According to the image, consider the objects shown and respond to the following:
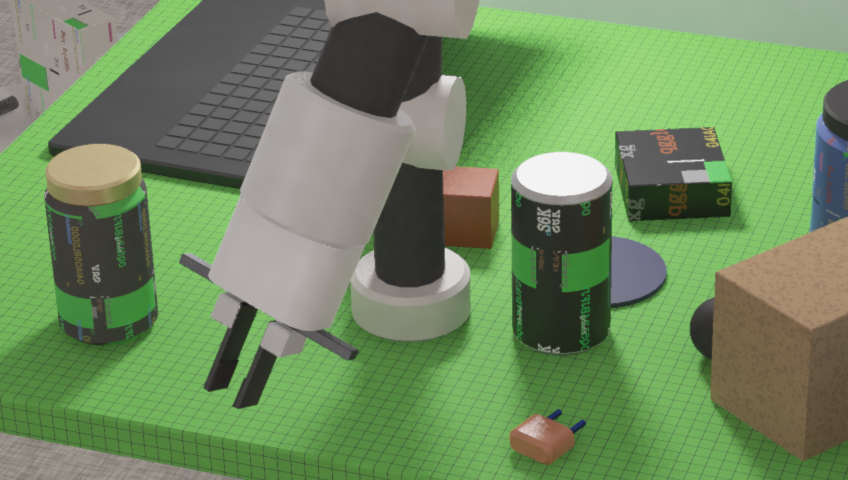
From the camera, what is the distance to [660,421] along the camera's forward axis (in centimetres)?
157.9

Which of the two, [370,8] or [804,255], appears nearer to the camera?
[370,8]

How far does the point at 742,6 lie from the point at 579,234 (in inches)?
19.98

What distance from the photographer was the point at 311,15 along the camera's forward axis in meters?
2.087

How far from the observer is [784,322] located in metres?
1.507

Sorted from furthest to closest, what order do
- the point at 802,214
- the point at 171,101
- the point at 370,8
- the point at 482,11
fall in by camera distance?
the point at 482,11, the point at 171,101, the point at 802,214, the point at 370,8

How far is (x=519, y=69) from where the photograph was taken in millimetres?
2018

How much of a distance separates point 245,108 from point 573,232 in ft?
1.410

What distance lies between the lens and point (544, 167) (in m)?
1.619

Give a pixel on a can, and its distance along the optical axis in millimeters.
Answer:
[561, 253], 1603 millimeters

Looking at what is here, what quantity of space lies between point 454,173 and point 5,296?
1.079ft

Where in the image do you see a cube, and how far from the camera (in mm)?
(471, 206), 1755 mm

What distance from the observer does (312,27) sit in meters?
2.067

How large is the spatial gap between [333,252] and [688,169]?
0.589 m

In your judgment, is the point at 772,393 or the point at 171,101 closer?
the point at 772,393

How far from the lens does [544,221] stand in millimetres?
1594

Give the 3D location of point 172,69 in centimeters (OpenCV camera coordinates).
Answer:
(-20.3, -13.8, 200.7)

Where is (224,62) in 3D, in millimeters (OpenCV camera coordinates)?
(-162, -144, 2016)

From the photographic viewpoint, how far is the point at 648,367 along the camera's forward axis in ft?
5.358
